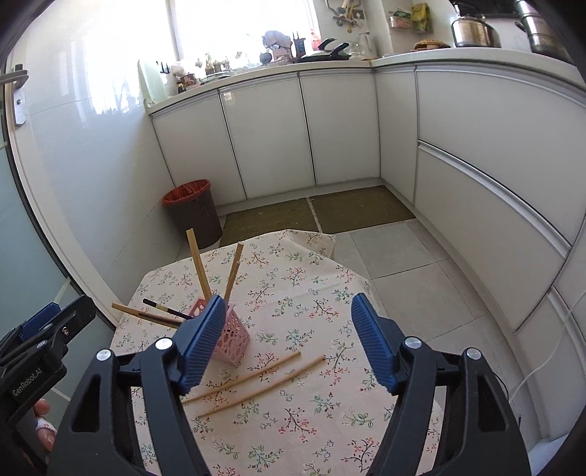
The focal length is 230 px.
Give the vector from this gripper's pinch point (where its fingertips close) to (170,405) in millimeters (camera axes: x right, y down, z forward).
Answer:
(-35, 9, -85)

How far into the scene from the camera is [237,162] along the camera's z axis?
1.143m

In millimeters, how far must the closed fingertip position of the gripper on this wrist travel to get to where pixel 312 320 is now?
294

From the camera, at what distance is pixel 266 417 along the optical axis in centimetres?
26.4

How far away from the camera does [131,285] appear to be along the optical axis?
0.693 m

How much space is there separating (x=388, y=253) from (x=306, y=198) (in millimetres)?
646

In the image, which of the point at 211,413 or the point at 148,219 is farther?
the point at 148,219

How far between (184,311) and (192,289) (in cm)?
6.7

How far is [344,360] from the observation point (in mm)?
324

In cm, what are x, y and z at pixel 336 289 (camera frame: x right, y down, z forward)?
(9.7, 9.6, 44.8)

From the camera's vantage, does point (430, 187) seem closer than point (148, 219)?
Yes

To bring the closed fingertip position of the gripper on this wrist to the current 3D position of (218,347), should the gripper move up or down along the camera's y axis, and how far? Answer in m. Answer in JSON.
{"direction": "down", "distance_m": 0.120}

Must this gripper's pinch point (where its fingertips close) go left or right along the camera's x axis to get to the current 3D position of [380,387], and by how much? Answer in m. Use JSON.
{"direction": "right", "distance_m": 0.138}

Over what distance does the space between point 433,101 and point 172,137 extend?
122.5 centimetres

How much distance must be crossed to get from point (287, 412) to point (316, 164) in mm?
1163

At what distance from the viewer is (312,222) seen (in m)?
1.132

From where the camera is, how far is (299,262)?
0.529 meters

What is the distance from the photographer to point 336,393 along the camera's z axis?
281mm

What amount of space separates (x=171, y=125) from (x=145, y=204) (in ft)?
1.498

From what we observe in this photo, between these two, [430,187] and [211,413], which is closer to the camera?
[211,413]

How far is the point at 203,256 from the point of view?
0.600 metres

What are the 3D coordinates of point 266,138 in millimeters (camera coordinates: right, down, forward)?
(-117, -538, 1080)

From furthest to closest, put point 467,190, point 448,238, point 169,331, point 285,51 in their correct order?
point 285,51, point 448,238, point 467,190, point 169,331

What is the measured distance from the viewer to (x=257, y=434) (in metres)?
0.241

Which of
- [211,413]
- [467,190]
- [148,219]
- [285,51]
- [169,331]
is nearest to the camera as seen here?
[211,413]

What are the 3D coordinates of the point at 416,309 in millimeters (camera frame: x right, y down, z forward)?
(415, 221, 631)

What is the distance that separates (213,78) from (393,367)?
5.563ft
